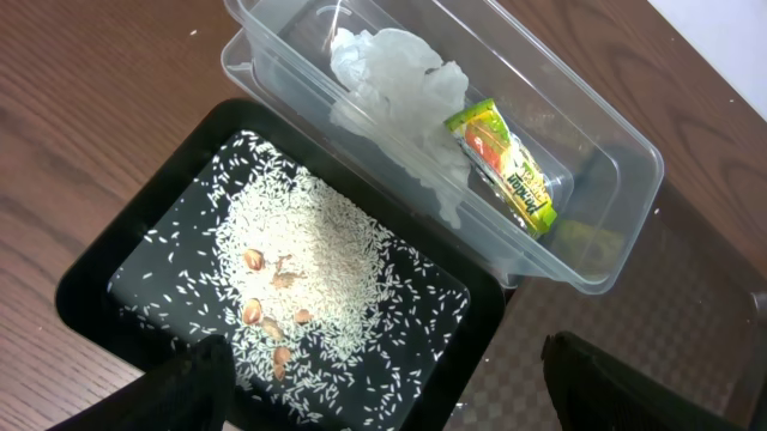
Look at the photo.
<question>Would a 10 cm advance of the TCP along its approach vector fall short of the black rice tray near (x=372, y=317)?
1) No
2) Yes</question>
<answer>2</answer>
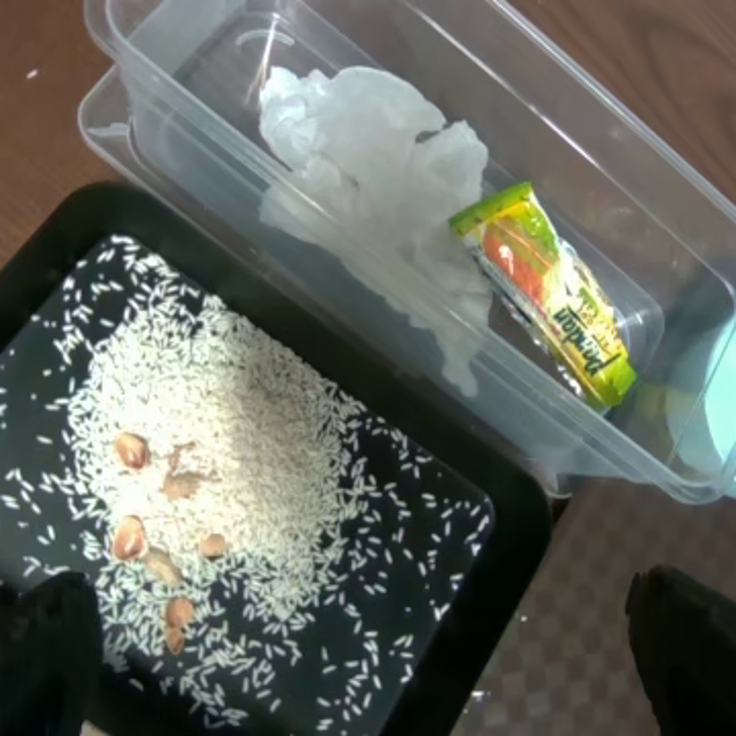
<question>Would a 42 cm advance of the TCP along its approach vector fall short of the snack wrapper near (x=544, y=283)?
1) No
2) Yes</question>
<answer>1</answer>
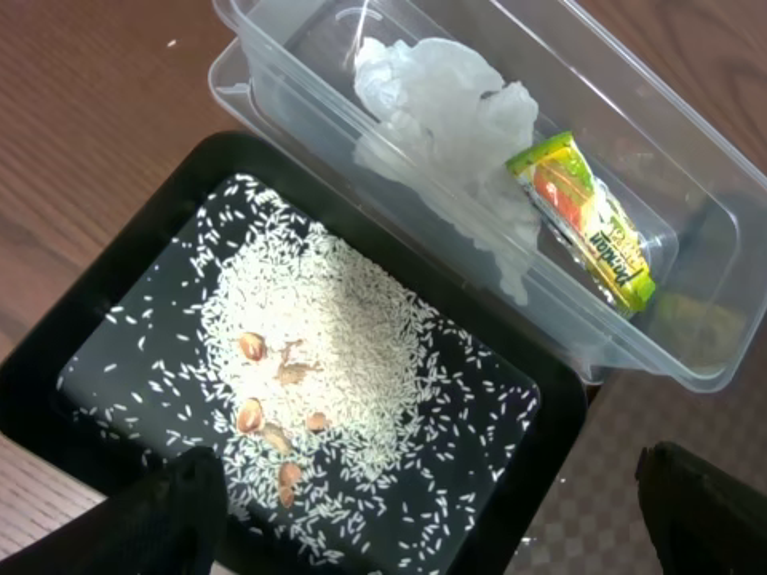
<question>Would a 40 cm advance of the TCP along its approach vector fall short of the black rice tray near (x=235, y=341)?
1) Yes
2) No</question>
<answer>2</answer>
